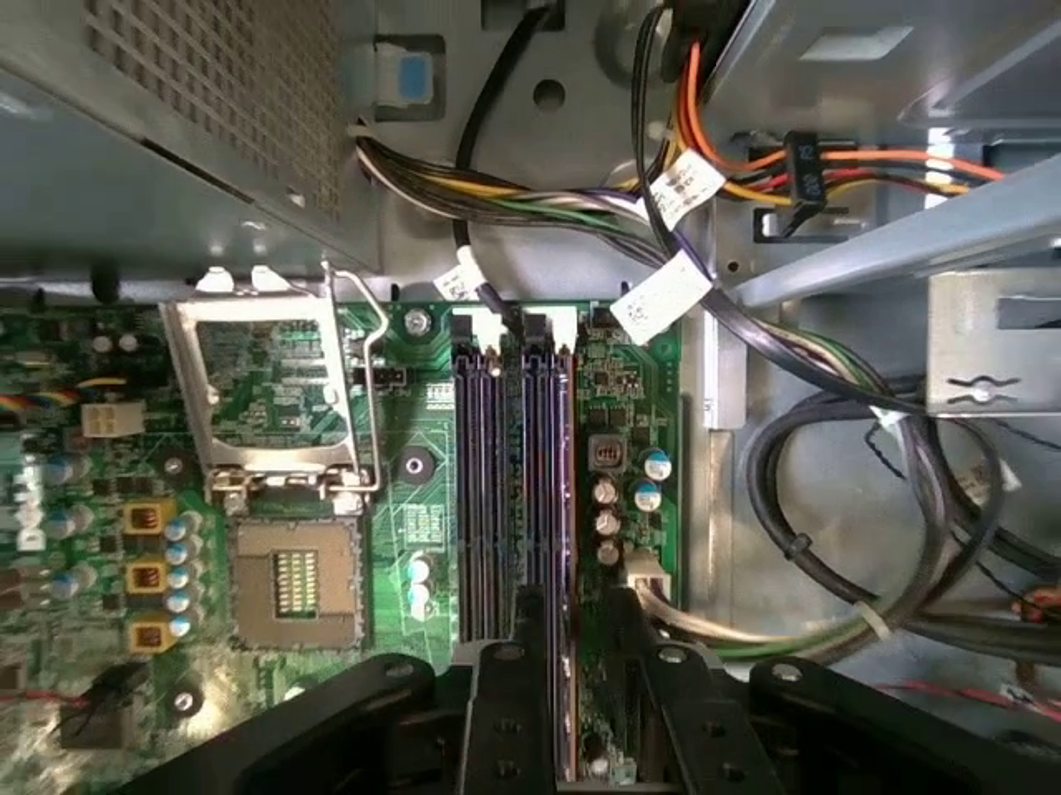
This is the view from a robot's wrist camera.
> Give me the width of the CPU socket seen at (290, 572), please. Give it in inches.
1.5 inches, roughly.
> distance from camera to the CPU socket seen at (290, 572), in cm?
20.2 centimeters or so.
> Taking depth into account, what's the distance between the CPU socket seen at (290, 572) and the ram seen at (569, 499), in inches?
I get 3.6 inches.
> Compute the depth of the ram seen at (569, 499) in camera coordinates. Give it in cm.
It's about 18.5 centimeters away.
